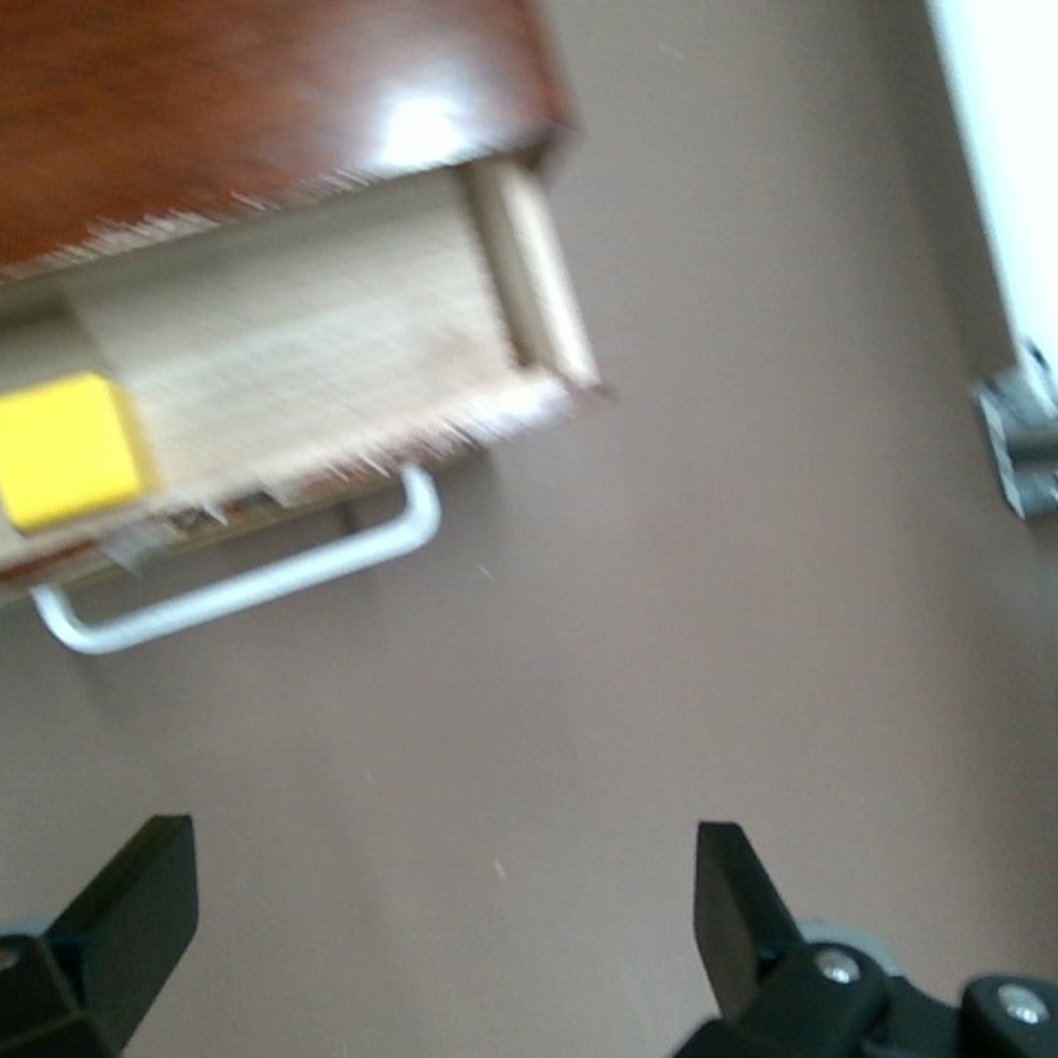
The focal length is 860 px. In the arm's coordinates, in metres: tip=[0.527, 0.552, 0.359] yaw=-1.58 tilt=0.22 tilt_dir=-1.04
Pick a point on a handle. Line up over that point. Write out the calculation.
Handle: at (408, 530)
Going straight down, the gripper lands at: (376, 629)
Error right in the picture: about 0.008 m
Error up in the picture: about 0.060 m
Picture right, in the arm's axes = (cos(yaw), sin(yaw)) = (cos(-1.58), sin(-1.58)) = (-0.009, -1.000)
Picture up, in the arm's axes = (-sin(yaw), cos(yaw)) = (1.000, -0.009)
Move = error right * picture right + error up * picture up = 0.008 * (-0.009, -1.000) + 0.060 * (1.000, -0.009) = (0.060, -0.009) m
New position = tip + move = (0.527, 0.552) + (0.060, -0.009) = (0.587, 0.543) m
Distance to move = sqrt(0.060^2 + (-0.009)^2) = 0.061 m
Lined up to begin with (within 0.02 m)? 0.061 >= 0.02, so no
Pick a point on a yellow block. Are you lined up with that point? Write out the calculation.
Yellow block: at (60, 441)
Going straight down, the gripper lands at: (376, 629)
Error right in the picture: about -0.125 m
Error up in the picture: about 0.096 m
Picture right, in the arm's axes = (cos(yaw), sin(yaw)) = (cos(-1.58), sin(-1.58)) = (-0.009, -1.000)
Picture up, in the arm's axes = (-sin(yaw), cos(yaw)) = (1.000, -0.009)
Move = error right * picture right + error up * picture up = -0.125 * (-0.009, -1.000) + 0.096 * (1.000, -0.009) = (0.097, 0.124) m
New position = tip + move = (0.527, 0.552) + (0.097, 0.124) = (0.624, 0.676) m
Distance to move = sqrt(0.097^2 + 0.124^2) = 0.157 m
Lined up (within 0.02 m)? 0.157 >= 0.02, so no
